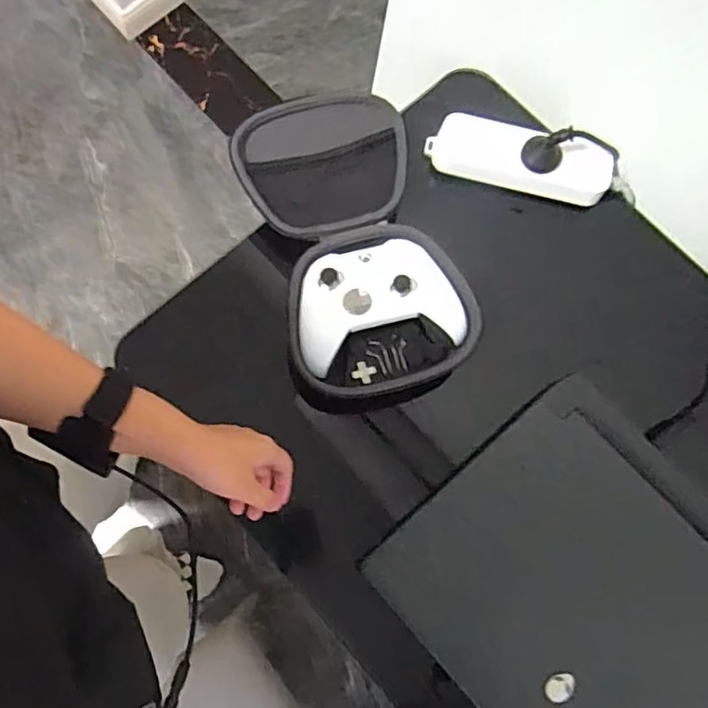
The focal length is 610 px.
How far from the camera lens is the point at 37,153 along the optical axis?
1.567 meters

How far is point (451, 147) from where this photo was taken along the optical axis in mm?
638

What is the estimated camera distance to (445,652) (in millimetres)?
568

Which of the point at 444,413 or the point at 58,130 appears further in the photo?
the point at 58,130

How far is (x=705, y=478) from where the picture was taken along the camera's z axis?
0.616 metres

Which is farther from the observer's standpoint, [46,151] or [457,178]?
[46,151]

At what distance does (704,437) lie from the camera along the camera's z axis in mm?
627

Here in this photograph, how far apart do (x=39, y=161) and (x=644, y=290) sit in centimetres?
152.5

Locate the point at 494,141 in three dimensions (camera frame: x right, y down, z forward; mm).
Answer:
(134, -207, 628)

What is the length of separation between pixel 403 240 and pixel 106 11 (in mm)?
1600

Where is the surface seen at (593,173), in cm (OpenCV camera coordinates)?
(23.0, -17.5, 63.4)

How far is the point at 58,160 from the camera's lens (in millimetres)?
1575

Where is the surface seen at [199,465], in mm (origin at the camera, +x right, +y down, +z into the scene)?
(-121, 87, 462)

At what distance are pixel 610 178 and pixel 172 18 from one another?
1.479 metres

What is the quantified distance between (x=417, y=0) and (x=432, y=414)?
46.6 cm

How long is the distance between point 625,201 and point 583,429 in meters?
0.240

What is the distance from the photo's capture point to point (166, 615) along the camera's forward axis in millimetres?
664

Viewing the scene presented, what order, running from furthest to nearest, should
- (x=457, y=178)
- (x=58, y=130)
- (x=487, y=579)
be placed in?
(x=58, y=130), (x=457, y=178), (x=487, y=579)

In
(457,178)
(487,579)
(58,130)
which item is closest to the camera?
(487,579)

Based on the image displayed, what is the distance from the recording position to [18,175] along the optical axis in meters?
1.582

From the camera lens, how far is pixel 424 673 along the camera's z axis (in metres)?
0.653

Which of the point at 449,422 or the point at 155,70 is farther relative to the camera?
the point at 155,70

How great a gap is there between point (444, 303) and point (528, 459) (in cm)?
17.2
